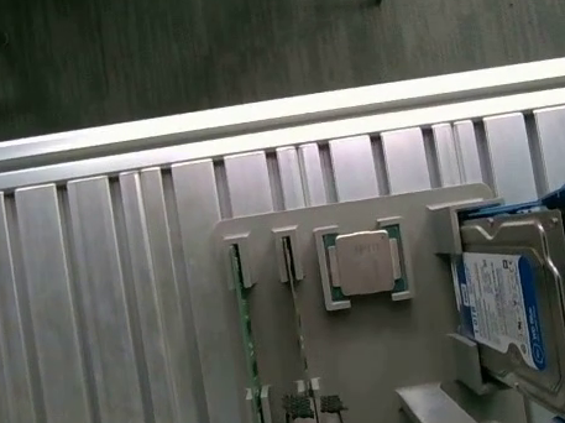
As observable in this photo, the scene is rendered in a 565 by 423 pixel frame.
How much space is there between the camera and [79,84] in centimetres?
121.6

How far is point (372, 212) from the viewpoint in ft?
1.178

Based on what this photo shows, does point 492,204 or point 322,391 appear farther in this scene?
point 322,391

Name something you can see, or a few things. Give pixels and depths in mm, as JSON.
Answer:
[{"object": "outer stick", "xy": [247, 346], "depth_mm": 331}, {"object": "silver hard drive", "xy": [507, 322], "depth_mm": 271}, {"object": "grey parts holder", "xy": [390, 351], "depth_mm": 352}]

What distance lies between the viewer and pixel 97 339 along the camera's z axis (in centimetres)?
35.9

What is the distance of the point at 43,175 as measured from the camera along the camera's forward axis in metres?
0.367

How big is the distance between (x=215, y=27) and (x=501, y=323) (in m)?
1.133

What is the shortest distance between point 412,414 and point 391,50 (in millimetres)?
1092

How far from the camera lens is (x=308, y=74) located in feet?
4.039

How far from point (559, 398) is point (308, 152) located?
0.226 meters

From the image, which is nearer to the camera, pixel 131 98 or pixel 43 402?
pixel 43 402

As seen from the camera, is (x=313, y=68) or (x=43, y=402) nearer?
(x=43, y=402)

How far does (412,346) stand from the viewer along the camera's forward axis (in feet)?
1.155

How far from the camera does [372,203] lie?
360 mm

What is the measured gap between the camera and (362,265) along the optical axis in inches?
13.44

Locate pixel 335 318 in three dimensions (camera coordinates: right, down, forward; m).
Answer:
(0.039, 0.078, 0.352)

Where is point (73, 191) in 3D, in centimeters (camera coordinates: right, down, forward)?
(-15.6, -1.5, 36.6)

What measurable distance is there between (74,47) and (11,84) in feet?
0.590
